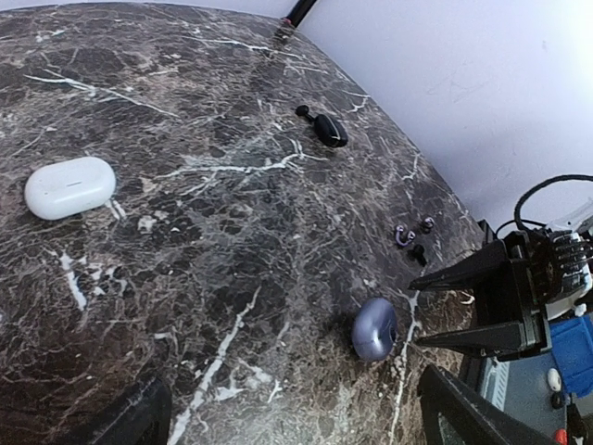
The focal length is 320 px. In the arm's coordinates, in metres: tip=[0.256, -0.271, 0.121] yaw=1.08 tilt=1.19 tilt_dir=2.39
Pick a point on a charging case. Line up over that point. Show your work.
Charging case: pixel (65, 189)
Going straight down, the gripper lands at: (195, 412)
Gap right in the image ≈ -0.118 m
Gap up in the image ≈ 0.108 m
Image right, in the arm's axes = (cos(yaw), sin(yaw)) = (cos(1.08), sin(1.08)) = (0.471, 0.882)
Image up, in the arm's axes = (-sin(yaw), cos(yaw)) = (-0.882, 0.471)
Move = gap right × image right + gap up × image up = -0.118 × (0.471, 0.882) + 0.108 × (-0.882, 0.471) = (-0.151, -0.053) m
Target = tip + move = (0.256, -0.271) + (-0.151, -0.053) = (0.105, -0.324) m
Distance to move = √((-0.151)² + (-0.053)²) = 0.160 m
Lined up before the move (within 0.02 m)? 0.160 ≥ 0.02, so no
